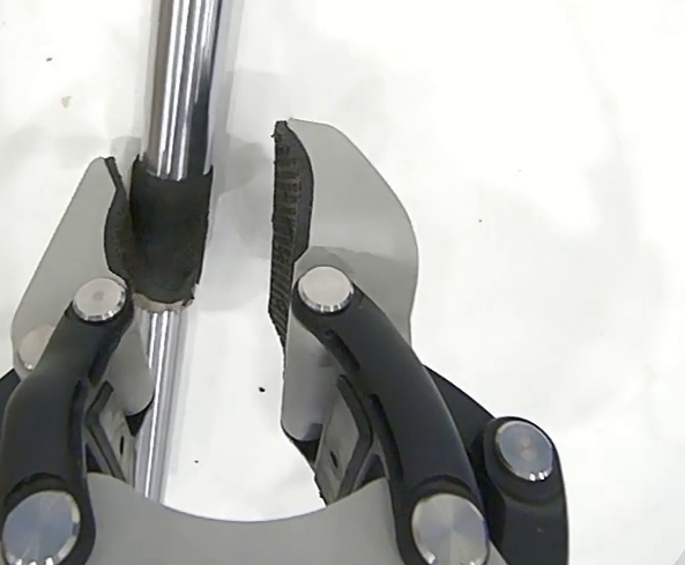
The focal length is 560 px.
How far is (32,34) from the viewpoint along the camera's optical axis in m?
0.10

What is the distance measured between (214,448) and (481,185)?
0.12 m

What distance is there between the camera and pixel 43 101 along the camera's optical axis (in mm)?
114

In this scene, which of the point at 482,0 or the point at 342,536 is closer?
the point at 342,536

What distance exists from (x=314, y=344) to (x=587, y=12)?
9.5 centimetres

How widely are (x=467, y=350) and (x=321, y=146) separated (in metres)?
0.09

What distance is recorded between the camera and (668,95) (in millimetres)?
131

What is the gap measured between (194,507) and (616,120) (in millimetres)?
183

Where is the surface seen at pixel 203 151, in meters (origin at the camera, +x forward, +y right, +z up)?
(0.115, -0.031, 0.027)

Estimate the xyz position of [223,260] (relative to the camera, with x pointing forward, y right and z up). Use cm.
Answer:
(14.6, -3.3, 0.5)

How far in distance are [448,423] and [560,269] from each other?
3.84 inches

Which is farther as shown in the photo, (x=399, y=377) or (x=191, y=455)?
(x=191, y=455)

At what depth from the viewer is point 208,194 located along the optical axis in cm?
12.3

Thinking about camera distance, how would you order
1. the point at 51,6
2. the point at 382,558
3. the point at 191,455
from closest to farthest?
the point at 382,558 < the point at 51,6 < the point at 191,455

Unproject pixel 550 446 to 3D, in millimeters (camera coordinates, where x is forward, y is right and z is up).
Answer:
(82, 27, -21)

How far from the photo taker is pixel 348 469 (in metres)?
0.09

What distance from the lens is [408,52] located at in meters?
0.12

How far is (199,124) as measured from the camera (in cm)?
11.0

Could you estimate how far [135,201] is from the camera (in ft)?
0.39

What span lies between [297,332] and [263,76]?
0.06 metres

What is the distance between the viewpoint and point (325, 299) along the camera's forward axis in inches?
3.37

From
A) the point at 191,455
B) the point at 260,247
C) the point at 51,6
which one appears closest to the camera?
the point at 51,6

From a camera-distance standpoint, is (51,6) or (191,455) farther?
(191,455)
